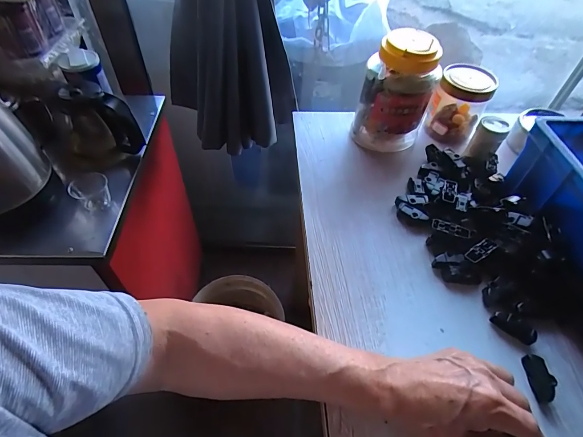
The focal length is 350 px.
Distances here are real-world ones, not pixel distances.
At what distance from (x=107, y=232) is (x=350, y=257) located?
39.8cm

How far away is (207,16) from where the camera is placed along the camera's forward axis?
1.813 ft

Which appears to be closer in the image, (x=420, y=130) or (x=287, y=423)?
(x=420, y=130)

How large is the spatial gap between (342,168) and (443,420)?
384 millimetres

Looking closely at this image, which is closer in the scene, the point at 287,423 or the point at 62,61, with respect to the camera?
the point at 62,61

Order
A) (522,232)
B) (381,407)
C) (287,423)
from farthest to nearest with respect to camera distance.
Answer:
(287,423), (522,232), (381,407)

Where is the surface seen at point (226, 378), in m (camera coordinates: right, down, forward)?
(-0.061, 0.150, 0.326)

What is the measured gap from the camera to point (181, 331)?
31.6 cm

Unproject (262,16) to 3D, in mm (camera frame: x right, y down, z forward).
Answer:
(-57, -401, 691)

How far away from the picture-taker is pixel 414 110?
53.6 cm

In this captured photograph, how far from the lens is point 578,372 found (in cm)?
38.0

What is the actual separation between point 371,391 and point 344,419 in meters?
0.052

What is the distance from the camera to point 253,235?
1.326 m

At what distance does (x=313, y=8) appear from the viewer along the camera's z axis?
36.10 inches

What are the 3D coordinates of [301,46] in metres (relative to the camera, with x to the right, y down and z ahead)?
(0.027, -0.483, 0.975)

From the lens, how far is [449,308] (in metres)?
0.422

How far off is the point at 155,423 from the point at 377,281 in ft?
3.183

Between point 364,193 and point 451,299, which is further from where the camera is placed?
point 364,193

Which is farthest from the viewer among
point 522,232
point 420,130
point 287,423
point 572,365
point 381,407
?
point 287,423

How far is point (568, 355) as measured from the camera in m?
0.390

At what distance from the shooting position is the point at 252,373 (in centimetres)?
32.3

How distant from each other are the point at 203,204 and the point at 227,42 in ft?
2.709

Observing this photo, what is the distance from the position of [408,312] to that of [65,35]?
0.689 m
